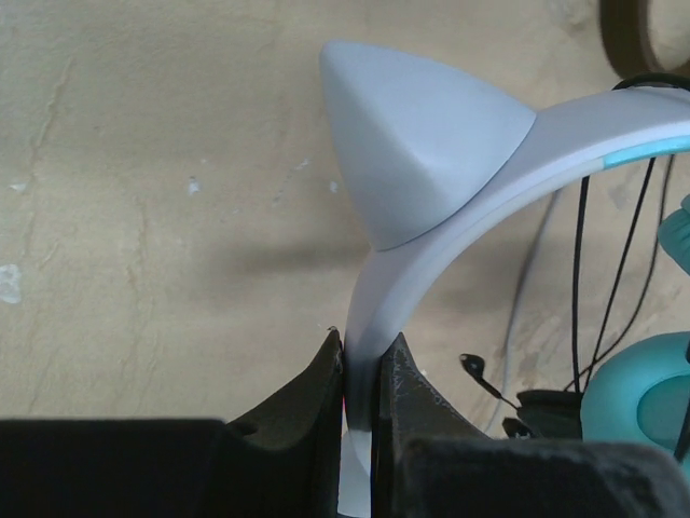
Which of these two is further from the camera: pixel column 404, row 294, pixel column 93, row 67?

pixel column 93, row 67

Can you tell how far pixel column 163, row 411 is from the camera? Answer in metres.

approximately 0.261 m

Which is more close to camera, pixel column 571, row 463 or pixel column 191, row 154?

pixel column 571, row 463

Estimate depth: pixel column 150, row 313. Answer in metres.

approximately 0.238 m

